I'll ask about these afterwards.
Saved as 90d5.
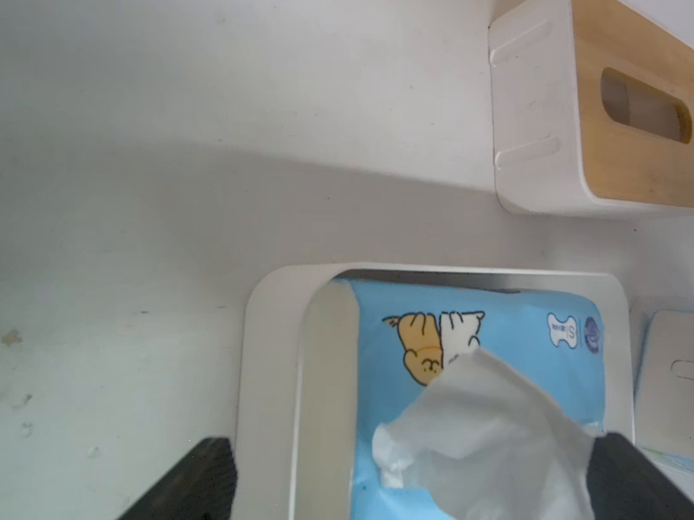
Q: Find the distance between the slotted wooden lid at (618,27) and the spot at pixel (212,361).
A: It comes to 26.7 cm.
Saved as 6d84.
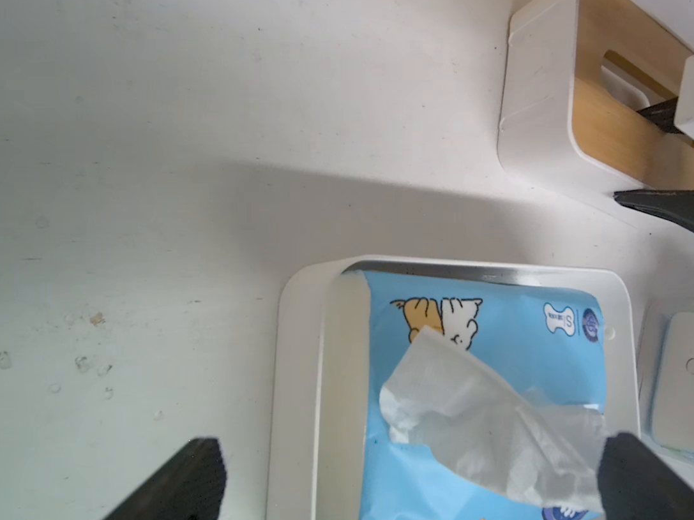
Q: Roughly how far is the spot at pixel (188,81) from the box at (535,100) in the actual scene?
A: I'd say 18.8 cm.
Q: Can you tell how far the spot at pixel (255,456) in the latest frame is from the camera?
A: Maybe 20.1 cm.
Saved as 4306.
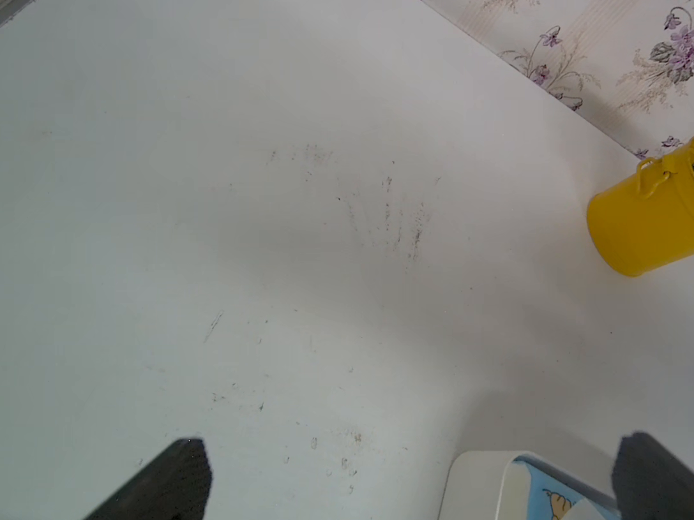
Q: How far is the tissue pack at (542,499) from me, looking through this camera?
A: The camera is 23.7 cm from the tissue pack at (542,499).
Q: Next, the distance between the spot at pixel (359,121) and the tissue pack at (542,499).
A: Somewhere around 28.1 cm.
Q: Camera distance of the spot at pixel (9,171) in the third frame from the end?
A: 14.8 cm or so.
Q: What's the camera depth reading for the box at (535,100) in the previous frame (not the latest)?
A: Its depth is about 23.8 cm.
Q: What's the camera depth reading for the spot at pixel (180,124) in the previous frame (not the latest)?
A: Roughly 19.5 cm.
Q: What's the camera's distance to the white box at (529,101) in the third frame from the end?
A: Estimated at 22.0 cm.
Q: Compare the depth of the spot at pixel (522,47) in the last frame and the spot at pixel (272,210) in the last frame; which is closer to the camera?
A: the spot at pixel (272,210) in the last frame
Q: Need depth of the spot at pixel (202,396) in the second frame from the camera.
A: About 19.4 cm.
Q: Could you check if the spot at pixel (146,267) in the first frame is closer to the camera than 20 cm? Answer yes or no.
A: Yes.
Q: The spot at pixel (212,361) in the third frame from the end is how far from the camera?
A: It's about 17.4 cm away.
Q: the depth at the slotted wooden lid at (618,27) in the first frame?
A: Roughly 21.9 cm.
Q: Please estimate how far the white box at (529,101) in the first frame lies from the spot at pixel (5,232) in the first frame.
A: ~22.8 cm
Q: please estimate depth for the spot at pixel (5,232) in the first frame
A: Around 14.8 cm.
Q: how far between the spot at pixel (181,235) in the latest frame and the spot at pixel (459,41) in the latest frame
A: I'd say 34.1 cm.
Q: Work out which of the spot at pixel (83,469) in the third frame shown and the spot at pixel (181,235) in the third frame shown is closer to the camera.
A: The spot at pixel (83,469) in the third frame shown.
